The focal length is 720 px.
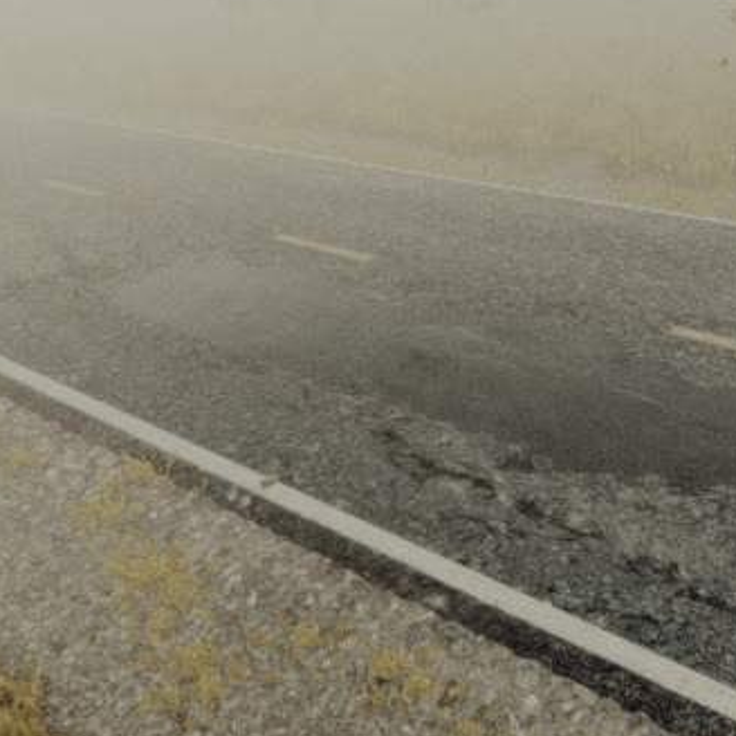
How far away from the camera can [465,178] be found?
1217 cm

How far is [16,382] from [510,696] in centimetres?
530

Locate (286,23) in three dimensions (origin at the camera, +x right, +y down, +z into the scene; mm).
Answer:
(-2875, -12296, 28456)

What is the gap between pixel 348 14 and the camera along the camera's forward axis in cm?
3473

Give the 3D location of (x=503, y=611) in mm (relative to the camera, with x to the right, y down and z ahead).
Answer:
(795, 1426, 3991)

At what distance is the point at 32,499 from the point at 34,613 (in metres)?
1.23

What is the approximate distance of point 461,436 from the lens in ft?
17.8

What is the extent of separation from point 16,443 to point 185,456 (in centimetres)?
161

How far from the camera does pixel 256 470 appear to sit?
17.5ft

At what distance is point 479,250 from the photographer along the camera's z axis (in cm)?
863

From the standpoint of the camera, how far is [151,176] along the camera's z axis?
1219 cm

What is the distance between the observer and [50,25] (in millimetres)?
33893

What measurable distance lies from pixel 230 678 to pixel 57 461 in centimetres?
282

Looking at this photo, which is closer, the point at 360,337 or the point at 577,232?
the point at 360,337

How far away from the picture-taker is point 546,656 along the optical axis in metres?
3.76

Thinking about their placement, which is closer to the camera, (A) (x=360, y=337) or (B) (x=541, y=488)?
(B) (x=541, y=488)

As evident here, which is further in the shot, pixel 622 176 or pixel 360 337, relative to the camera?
pixel 622 176

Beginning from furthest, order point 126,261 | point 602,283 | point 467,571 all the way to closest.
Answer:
point 126,261, point 602,283, point 467,571

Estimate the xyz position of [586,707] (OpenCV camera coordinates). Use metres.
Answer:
(1.15, 1.79, 3.50)

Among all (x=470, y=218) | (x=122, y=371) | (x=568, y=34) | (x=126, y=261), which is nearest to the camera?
(x=122, y=371)

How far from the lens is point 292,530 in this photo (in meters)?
4.82

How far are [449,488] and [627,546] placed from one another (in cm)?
125

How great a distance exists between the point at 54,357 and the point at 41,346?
1.05ft
